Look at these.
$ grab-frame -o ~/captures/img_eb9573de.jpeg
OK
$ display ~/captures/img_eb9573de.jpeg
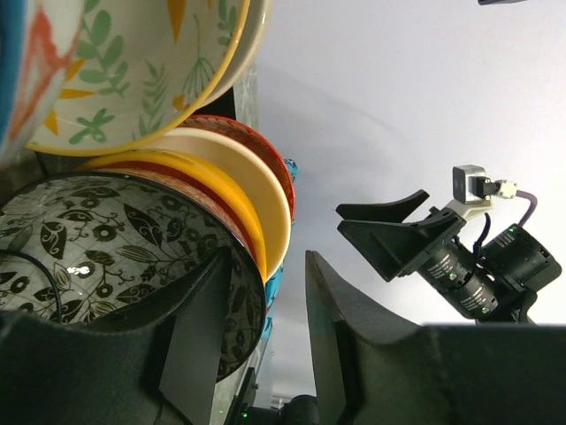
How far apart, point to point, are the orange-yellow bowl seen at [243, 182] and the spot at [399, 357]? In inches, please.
6.2
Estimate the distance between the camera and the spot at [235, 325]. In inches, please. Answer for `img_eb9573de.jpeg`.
6.6
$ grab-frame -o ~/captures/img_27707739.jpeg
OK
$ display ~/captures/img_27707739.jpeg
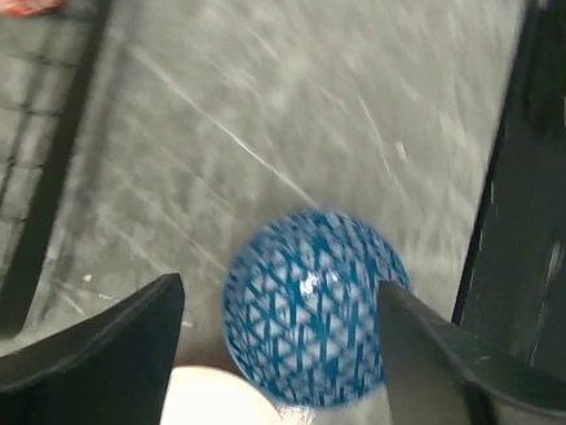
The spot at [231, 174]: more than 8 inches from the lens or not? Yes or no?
Yes
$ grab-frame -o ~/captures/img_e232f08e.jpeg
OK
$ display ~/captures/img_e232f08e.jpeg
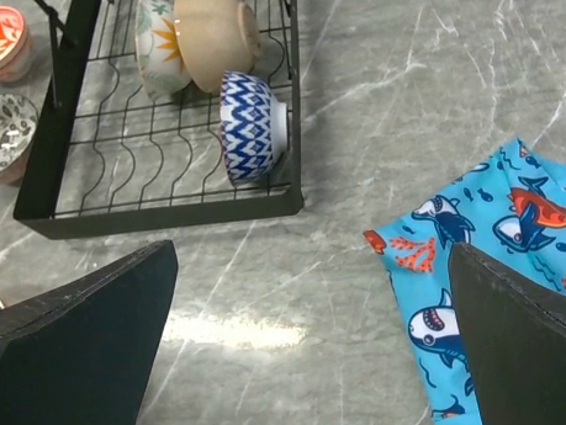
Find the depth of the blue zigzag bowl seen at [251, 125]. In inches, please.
17.3
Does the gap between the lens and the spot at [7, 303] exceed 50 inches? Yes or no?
No
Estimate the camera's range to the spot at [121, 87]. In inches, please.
24.6
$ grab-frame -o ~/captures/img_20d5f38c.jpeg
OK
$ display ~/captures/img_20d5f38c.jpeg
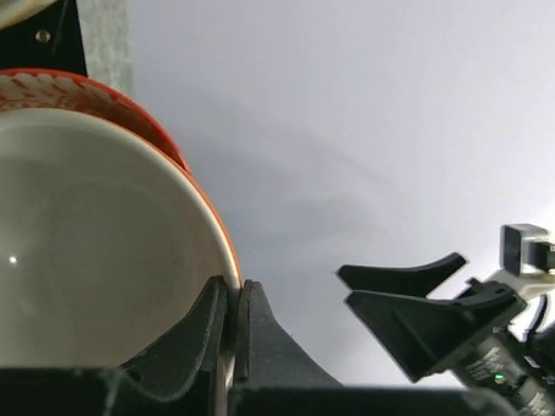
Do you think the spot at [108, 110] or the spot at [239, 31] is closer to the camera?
spot at [108, 110]
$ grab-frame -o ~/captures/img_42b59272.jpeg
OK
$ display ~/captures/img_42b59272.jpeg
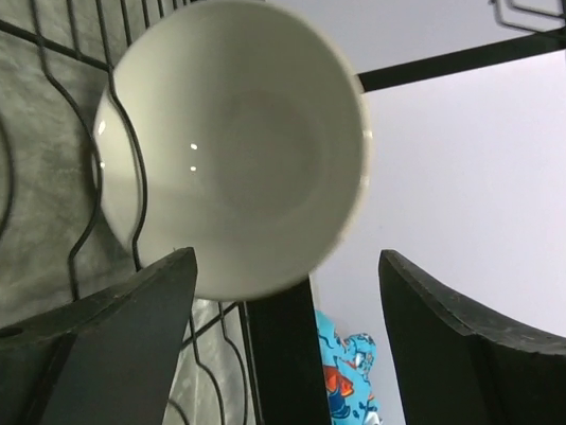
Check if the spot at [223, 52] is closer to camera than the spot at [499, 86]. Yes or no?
Yes
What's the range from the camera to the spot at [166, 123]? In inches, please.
7.1
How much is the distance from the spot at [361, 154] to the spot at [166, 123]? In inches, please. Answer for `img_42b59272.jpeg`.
3.4
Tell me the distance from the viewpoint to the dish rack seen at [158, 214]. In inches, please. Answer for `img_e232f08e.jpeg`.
19.0
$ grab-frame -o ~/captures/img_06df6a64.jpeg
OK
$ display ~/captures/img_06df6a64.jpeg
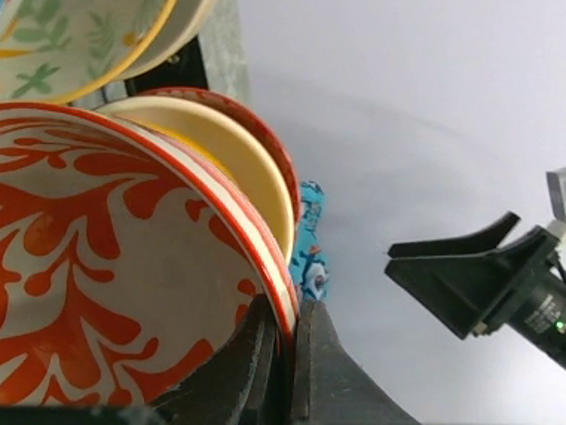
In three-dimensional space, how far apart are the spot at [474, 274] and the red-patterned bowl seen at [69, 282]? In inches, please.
12.8
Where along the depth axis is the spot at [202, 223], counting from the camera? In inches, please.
6.6
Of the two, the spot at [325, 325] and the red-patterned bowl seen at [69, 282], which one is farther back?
red-patterned bowl seen at [69, 282]
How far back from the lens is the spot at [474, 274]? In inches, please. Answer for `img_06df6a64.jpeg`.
16.9
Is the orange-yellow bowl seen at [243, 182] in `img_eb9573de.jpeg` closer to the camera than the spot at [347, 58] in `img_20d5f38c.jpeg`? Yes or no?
Yes
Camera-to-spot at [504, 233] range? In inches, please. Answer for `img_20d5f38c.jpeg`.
17.0
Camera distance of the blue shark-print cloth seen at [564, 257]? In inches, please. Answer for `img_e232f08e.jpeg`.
15.0
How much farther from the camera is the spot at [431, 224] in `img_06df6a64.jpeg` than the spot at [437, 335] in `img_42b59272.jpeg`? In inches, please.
25.8
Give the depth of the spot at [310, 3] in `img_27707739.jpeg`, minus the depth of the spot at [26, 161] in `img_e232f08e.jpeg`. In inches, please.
-6.6
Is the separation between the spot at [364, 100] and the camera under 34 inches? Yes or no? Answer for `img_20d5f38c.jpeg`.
Yes
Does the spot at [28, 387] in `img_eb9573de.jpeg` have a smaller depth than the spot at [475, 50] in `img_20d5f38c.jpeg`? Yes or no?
Yes
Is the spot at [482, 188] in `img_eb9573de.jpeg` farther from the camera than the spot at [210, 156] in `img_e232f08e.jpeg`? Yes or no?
No
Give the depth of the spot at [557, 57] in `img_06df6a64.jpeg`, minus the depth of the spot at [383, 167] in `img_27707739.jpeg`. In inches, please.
11.3
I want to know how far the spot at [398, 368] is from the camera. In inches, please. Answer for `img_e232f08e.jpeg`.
16.9
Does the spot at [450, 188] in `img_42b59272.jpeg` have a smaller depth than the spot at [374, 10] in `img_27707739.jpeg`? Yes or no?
No
